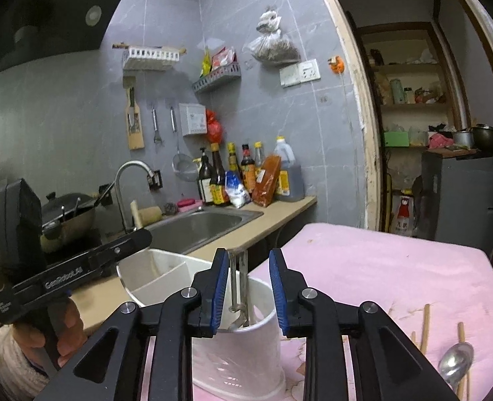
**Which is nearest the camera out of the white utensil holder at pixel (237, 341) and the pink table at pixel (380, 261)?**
the white utensil holder

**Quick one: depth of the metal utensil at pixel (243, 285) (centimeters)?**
~13.8 centimetres

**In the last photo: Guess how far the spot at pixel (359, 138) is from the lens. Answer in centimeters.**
~61.9 centimetres

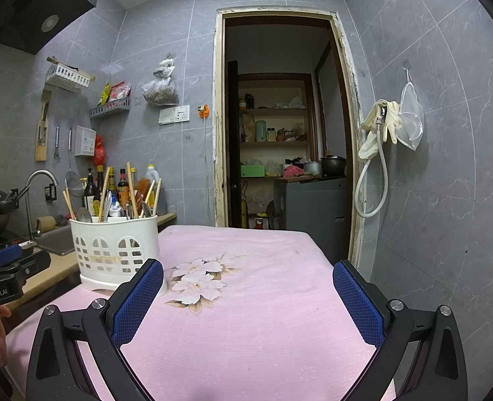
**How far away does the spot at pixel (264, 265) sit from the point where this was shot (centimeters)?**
~40.1 centimetres

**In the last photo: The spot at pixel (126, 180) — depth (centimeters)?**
~97.1 centimetres

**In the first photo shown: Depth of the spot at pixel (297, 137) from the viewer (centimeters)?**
~77.5 centimetres

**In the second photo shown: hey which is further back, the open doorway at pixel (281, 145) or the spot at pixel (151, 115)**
the open doorway at pixel (281, 145)

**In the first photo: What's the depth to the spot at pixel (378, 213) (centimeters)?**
~66.4 centimetres

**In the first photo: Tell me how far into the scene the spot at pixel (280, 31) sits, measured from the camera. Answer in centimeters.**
~59.8 centimetres

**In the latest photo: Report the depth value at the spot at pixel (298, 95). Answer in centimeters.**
~213.7 centimetres

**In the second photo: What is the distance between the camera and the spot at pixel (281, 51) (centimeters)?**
~180.3 centimetres

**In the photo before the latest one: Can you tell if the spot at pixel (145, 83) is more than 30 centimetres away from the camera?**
yes

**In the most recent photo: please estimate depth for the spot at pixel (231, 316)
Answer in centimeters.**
~24.7 centimetres

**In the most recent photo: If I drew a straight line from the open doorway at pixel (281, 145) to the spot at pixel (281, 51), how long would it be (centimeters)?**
~110.8 centimetres

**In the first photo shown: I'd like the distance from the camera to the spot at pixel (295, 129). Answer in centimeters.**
~77.1 centimetres

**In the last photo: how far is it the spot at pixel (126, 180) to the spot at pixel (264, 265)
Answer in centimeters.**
~92.6 centimetres

